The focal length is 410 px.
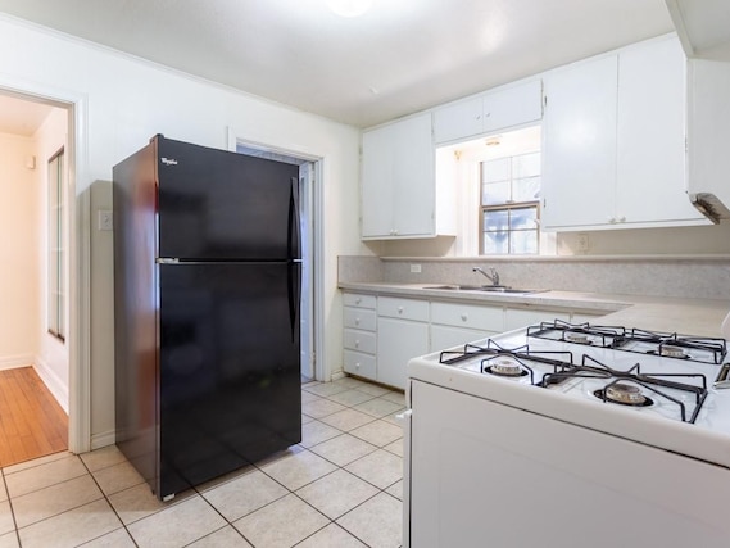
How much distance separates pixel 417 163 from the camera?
3.46 meters

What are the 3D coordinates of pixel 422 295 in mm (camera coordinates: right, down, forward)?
(446, 168, 3120)

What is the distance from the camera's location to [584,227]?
2.54 m

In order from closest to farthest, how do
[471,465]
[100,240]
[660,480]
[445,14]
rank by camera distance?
1. [660,480]
2. [471,465]
3. [445,14]
4. [100,240]

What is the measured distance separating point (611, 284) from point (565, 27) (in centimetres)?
159

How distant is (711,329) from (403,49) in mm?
2113

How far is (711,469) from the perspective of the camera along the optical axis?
0.52 meters

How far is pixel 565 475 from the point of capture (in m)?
0.67

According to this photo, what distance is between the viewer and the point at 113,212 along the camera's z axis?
2.51 m

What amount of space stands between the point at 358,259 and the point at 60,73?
98.8 inches

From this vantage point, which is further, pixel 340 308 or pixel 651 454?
pixel 340 308

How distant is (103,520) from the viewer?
1.82 metres

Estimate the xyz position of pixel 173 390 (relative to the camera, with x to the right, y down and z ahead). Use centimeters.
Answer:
(-89, 54, 193)

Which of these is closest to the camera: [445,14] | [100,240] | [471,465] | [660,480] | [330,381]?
[660,480]

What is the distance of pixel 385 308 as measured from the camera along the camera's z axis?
134 inches

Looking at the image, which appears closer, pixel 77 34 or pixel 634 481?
pixel 634 481

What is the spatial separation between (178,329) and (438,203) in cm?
223

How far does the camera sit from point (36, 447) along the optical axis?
252 cm

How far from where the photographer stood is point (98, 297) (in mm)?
2504

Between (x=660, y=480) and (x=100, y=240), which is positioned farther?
(x=100, y=240)

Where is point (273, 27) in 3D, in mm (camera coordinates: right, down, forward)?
(-491, -1334, 2227)

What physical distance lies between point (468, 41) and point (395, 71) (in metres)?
0.55

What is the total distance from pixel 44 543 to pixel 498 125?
3352 mm
